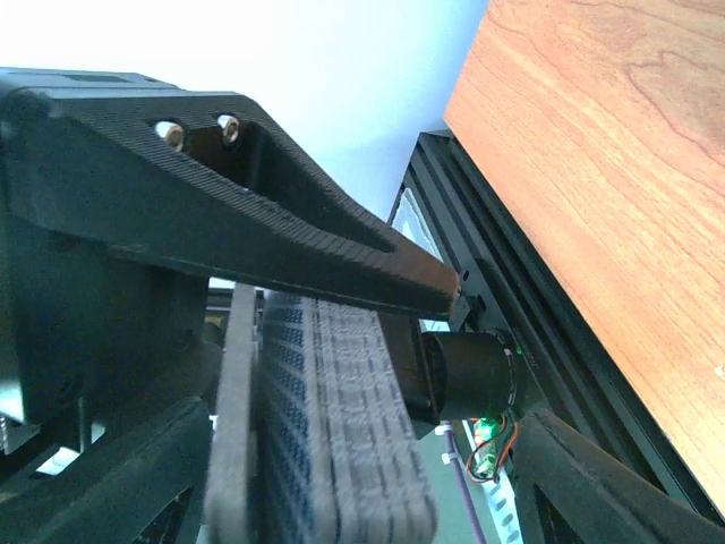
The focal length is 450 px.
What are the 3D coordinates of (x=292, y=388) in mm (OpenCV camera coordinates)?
(-10, 17, 65)

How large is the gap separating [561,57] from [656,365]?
0.678 feet

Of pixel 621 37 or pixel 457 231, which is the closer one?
pixel 621 37

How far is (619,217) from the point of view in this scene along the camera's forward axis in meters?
0.24

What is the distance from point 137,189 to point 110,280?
0.04 metres

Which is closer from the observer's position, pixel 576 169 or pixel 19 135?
pixel 19 135

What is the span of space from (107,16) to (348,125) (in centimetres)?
24.6

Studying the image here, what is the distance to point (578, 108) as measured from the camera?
0.28 meters

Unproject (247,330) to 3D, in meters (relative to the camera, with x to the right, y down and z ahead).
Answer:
(-0.020, 0.010, 0.076)

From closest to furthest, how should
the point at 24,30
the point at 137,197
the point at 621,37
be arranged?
the point at 137,197 → the point at 621,37 → the point at 24,30

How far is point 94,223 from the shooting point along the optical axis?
0.242 ft

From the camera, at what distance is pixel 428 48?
453 mm

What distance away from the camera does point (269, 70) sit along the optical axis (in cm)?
44.6

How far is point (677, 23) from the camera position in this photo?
8.60 inches

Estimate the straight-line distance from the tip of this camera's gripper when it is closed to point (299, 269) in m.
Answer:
0.04

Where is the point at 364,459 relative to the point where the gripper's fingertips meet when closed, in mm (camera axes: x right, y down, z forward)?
(-1, -11, -43)

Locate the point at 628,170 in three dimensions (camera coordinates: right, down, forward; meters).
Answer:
(0.144, -0.055, 0.239)

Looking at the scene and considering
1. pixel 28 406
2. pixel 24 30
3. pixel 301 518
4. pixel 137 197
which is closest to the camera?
pixel 301 518

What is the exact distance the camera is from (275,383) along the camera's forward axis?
0.07 metres

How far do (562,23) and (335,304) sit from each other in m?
0.31

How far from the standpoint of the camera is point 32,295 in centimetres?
8.3

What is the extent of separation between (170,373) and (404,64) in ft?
1.38

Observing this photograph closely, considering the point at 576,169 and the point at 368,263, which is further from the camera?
the point at 576,169

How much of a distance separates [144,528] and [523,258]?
30.3cm

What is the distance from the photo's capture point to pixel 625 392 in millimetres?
243

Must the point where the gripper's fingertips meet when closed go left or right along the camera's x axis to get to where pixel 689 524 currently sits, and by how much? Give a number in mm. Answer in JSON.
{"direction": "right", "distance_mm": 39}

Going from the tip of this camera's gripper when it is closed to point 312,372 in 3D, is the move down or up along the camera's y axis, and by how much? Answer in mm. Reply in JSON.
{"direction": "up", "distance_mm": 19}
